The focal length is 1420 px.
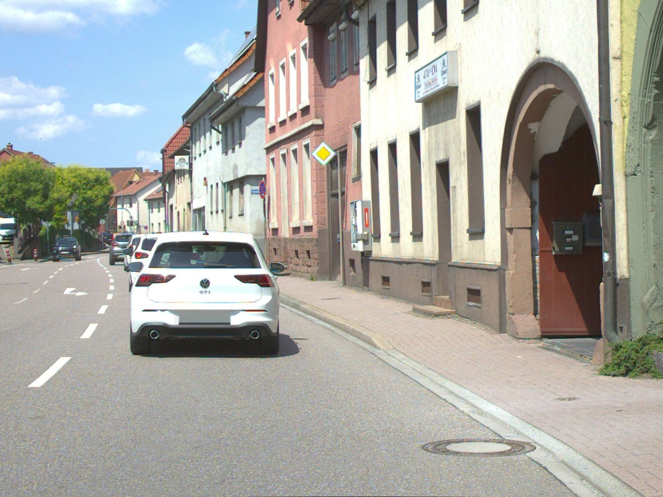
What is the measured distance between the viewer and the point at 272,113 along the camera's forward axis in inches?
1999

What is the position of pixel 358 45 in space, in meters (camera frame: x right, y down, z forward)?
(0.63, -4.78, 33.67)

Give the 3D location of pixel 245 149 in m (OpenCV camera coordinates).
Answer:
(-3.29, -3.76, 54.43)

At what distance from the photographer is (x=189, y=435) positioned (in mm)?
10086

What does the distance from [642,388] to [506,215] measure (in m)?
6.36

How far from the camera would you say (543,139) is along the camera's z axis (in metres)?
17.4

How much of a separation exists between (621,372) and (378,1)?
16554 millimetres

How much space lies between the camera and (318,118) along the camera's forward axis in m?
37.9

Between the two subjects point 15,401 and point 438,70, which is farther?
point 438,70

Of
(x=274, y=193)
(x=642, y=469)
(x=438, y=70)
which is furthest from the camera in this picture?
(x=274, y=193)

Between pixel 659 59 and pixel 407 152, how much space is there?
1340 cm

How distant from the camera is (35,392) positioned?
41.9ft

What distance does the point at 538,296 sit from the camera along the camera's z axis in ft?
58.3

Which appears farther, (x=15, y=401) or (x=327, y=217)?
(x=327, y=217)

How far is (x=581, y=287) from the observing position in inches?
699

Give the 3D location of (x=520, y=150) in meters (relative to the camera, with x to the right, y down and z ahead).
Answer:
(2.36, -1.22, 17.73)

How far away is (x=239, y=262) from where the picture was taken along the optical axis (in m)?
15.8

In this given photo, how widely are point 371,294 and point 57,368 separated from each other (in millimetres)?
12879

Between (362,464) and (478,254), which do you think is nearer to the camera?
(362,464)

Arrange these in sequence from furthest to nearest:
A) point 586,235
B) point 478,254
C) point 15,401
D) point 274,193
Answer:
point 274,193
point 478,254
point 586,235
point 15,401

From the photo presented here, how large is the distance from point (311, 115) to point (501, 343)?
22.6 meters

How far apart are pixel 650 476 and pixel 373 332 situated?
10.7m

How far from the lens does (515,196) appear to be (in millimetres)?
17969
